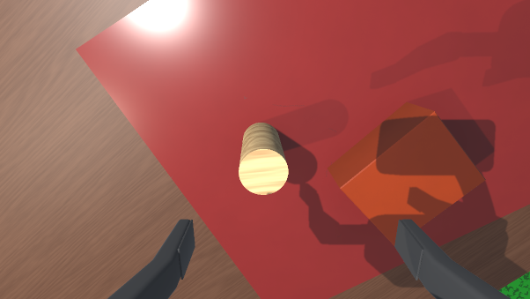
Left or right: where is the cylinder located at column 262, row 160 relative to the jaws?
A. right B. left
B. left
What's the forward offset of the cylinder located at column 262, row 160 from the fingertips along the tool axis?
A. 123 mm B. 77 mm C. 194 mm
B. 77 mm
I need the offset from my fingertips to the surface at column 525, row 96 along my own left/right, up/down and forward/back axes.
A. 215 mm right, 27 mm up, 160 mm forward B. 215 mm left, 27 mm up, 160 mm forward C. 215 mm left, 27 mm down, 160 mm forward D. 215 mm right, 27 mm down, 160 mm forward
A. 215 mm right, 27 mm up, 160 mm forward
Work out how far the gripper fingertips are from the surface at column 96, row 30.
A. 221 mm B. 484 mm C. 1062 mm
A. 221 mm
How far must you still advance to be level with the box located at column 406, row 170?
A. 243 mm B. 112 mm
B. 112 mm
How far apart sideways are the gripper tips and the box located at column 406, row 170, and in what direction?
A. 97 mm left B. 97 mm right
B. 97 mm right
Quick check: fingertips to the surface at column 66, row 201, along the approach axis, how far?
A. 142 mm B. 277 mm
A. 142 mm
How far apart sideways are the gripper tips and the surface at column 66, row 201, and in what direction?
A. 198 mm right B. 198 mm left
B. 198 mm left
